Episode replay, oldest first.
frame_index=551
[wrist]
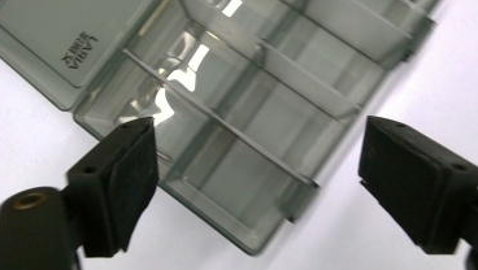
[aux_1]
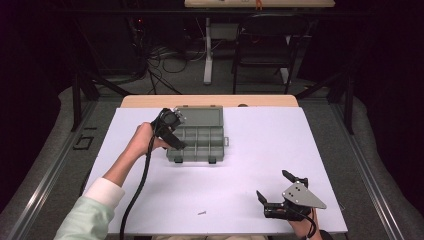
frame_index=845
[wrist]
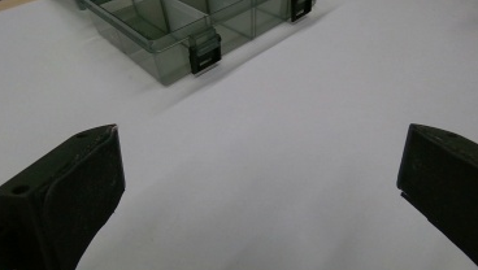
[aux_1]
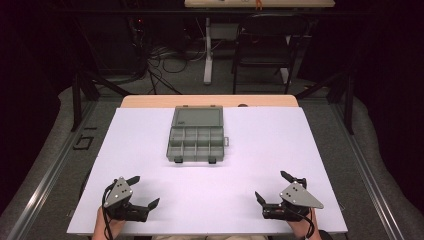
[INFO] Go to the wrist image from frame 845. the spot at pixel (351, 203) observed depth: 15.0 centimetres
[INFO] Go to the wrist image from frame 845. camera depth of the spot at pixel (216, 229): 14.4 centimetres
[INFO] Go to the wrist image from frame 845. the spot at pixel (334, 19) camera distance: 28.2 centimetres
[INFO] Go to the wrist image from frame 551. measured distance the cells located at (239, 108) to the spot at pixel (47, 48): 13.6 centimetres
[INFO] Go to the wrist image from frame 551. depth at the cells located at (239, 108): 19.4 centimetres
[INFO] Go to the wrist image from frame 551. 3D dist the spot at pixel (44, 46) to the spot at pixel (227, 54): 12.4 centimetres
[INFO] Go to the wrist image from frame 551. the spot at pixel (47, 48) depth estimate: 18.9 centimetres
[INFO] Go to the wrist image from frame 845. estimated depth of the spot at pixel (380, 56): 23.6 centimetres
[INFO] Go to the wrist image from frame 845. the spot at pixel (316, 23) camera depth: 27.6 centimetres
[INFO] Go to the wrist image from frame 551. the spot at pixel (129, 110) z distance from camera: 19.7 centimetres
